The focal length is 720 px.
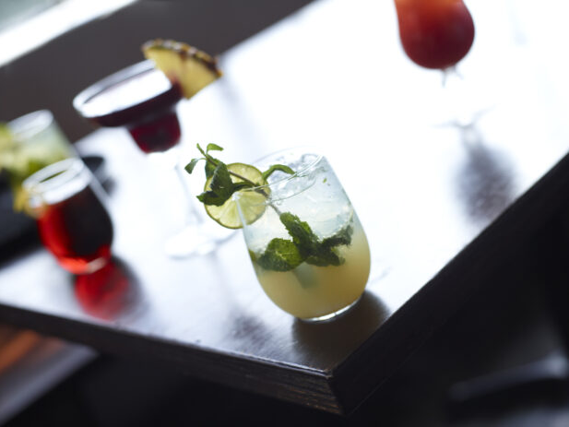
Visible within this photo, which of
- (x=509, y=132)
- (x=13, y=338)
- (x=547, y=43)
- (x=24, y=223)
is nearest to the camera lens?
(x=509, y=132)

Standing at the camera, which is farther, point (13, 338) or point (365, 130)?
point (13, 338)

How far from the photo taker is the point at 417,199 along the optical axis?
85 centimetres

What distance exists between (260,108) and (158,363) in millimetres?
726

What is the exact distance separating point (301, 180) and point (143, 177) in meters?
0.85

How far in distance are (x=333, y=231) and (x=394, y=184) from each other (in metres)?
0.28

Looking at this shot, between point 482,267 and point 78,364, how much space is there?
1.14 metres

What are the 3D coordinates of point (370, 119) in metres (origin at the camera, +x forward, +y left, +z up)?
(1.17, -0.14, 0.15)

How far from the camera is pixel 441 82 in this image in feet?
3.80

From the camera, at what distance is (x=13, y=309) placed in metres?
1.17

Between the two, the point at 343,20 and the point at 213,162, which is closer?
the point at 213,162

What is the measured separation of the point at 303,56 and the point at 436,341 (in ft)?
2.72

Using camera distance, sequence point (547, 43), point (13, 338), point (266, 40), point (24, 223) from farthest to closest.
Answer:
point (266, 40)
point (13, 338)
point (24, 223)
point (547, 43)

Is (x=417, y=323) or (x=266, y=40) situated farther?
(x=266, y=40)

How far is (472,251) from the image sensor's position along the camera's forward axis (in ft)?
2.36

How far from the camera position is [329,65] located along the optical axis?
5.25 ft

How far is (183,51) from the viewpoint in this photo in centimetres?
102

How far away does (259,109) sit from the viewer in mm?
1459

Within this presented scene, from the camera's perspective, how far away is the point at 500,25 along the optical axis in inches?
52.1

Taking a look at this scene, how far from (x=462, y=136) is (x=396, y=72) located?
0.39 meters

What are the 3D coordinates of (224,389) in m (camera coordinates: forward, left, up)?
(2.03, 0.17, -0.50)

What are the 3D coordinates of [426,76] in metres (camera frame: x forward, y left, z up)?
(1.23, -0.24, 0.24)

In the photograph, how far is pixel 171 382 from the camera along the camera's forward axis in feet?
6.93
